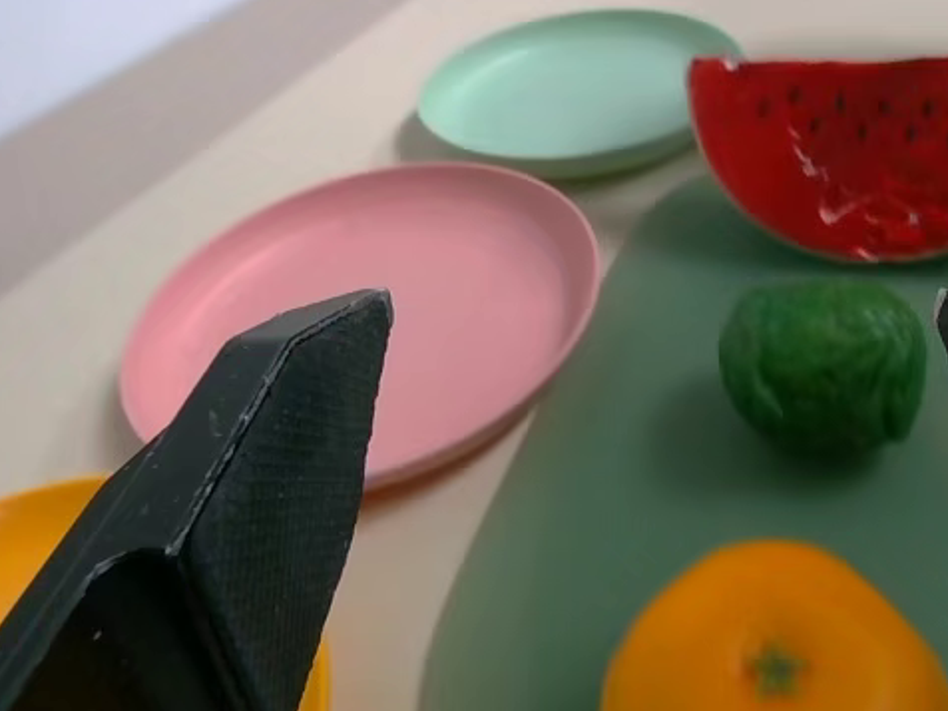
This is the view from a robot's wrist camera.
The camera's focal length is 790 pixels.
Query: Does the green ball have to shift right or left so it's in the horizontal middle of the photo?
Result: left
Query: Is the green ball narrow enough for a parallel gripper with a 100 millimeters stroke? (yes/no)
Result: yes
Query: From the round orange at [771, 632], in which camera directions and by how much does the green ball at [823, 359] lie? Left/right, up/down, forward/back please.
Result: 30 millimeters right, then 42 millimeters up, then 70 millimeters forward
